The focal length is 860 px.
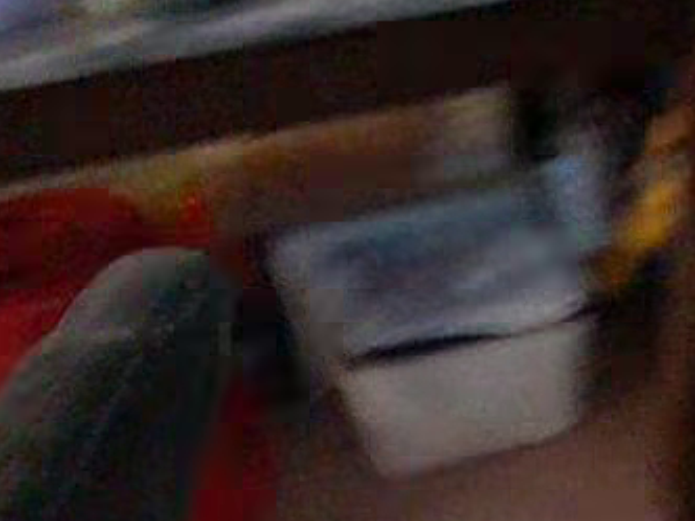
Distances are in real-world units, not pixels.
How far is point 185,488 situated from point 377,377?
0.976 meters

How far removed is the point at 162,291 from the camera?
0.087m

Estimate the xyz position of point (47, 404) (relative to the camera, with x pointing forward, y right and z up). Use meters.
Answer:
(0.071, -0.024, -0.012)

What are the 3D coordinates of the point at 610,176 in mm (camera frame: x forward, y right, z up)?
(1167, 374, 119)

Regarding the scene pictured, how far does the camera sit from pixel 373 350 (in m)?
1.030

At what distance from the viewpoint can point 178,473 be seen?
3.37 inches

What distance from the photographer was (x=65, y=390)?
0.238ft

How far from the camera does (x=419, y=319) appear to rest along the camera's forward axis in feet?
3.414

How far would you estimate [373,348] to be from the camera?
3.373 ft

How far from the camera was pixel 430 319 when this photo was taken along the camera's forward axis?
1036 millimetres

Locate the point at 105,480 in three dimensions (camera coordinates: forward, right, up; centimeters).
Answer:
(6.9, -1.9, -1.7)

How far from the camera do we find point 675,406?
907 millimetres

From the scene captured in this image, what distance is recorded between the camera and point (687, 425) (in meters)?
0.899
